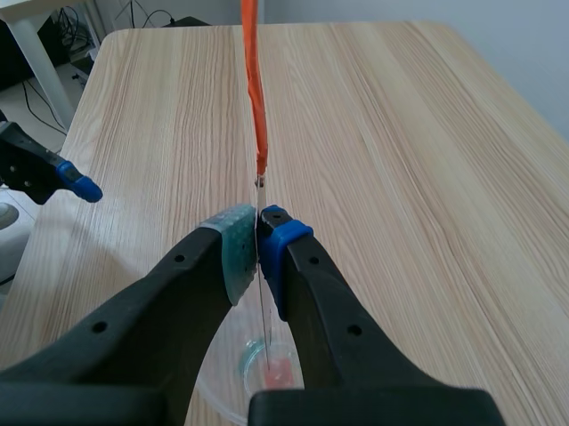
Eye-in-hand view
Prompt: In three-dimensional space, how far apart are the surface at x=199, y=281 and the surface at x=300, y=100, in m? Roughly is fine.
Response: About 0.41 m

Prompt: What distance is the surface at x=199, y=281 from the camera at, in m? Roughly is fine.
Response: About 0.09 m

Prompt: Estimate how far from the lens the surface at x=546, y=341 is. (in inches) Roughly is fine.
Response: About 11 in

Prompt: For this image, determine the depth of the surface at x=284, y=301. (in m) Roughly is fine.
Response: About 0.11 m

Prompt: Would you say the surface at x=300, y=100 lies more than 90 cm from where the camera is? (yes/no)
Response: No

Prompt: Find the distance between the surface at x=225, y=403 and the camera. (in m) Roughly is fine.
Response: About 0.24 m

